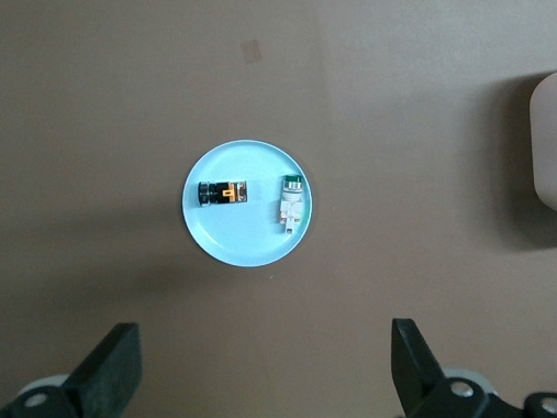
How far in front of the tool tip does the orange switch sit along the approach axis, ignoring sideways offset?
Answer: 436mm
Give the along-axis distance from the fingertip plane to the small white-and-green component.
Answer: 428mm
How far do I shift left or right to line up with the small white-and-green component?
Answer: right by 5mm
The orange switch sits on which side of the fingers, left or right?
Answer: left
